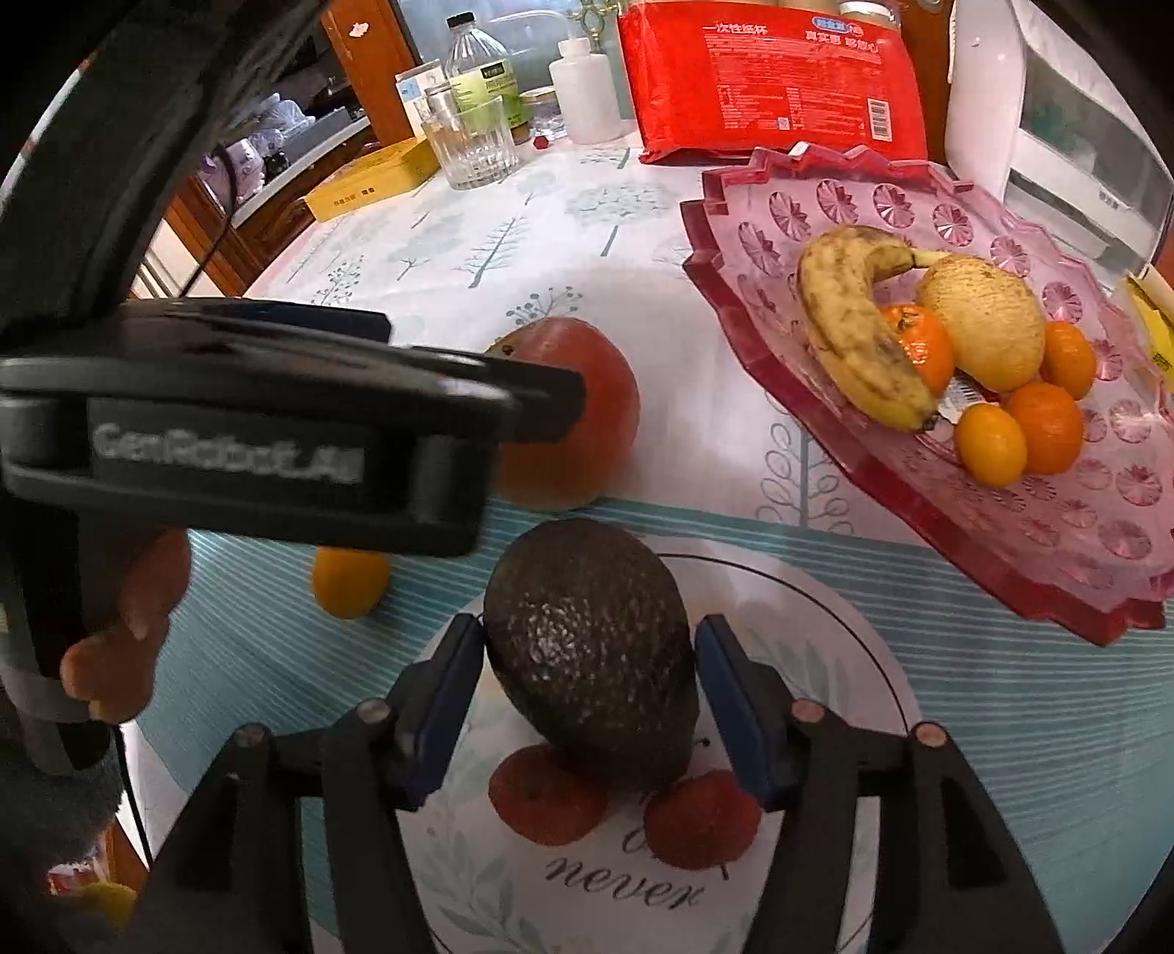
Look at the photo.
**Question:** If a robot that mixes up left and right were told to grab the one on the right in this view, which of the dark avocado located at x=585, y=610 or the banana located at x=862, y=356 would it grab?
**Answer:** The dark avocado.

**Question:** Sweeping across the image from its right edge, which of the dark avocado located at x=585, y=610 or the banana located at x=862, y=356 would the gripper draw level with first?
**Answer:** The banana.

